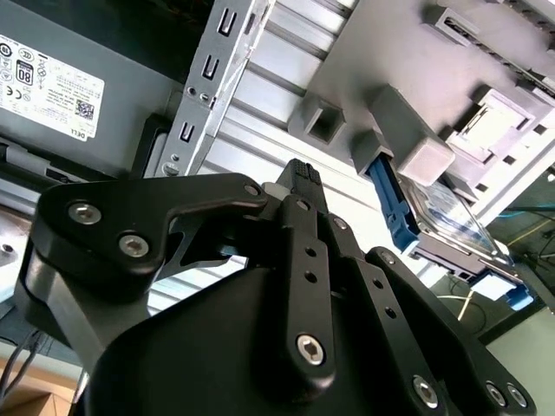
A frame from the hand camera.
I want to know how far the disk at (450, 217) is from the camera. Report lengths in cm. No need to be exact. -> 28 centimeters
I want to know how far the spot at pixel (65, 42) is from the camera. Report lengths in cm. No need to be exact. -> 18 centimeters
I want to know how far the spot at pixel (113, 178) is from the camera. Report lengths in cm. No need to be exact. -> 22 centimeters
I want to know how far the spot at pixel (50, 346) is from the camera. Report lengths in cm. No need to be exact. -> 155 centimeters
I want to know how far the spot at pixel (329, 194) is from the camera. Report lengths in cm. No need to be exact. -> 41 centimeters
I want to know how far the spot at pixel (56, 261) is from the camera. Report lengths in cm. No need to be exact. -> 7 centimeters
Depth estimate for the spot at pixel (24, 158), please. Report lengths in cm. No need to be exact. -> 21 centimeters
